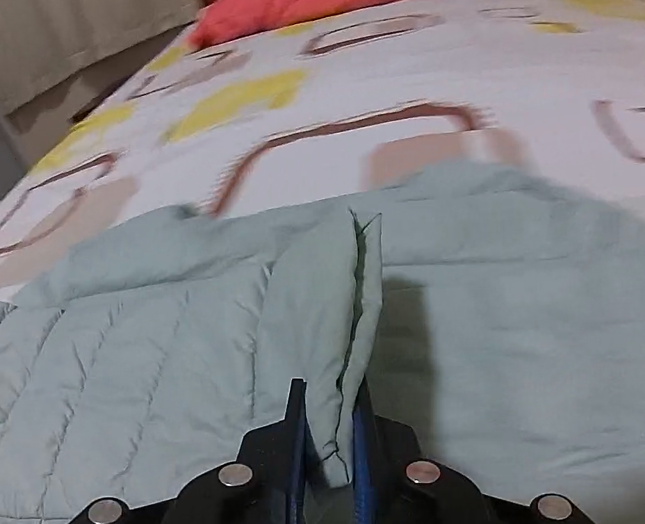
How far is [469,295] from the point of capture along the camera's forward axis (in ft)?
0.64

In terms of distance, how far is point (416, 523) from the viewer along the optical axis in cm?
6.5

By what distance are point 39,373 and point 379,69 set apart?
0.50 meters

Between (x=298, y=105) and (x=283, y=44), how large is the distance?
41.9 centimetres

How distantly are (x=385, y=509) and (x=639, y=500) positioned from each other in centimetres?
11.5

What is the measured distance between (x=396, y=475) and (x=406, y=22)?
2.680 ft

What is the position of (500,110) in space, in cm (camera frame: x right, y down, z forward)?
(16.5, -14.4, 35.8)

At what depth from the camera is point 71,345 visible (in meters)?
0.23

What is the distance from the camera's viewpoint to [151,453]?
0.16 m

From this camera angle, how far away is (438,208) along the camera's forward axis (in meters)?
0.24

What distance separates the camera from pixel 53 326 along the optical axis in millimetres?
253

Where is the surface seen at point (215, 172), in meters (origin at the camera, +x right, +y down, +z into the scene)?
(-0.105, -0.088, 0.406)

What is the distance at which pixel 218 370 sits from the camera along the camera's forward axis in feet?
0.62

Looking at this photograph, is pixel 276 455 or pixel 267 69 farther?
pixel 267 69

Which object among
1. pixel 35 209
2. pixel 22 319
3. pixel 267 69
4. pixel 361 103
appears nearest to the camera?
pixel 22 319

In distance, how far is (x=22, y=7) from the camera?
4.464ft

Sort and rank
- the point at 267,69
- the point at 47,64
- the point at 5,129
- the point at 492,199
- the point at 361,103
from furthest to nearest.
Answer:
the point at 5,129
the point at 47,64
the point at 267,69
the point at 361,103
the point at 492,199

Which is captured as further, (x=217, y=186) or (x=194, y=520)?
(x=217, y=186)

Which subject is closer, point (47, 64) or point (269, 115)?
point (269, 115)

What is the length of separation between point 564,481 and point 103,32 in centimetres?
196.6

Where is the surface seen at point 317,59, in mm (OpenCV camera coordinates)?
(-8, -323, 628)

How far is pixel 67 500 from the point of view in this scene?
14.8 cm

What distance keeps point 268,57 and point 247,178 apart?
483 mm
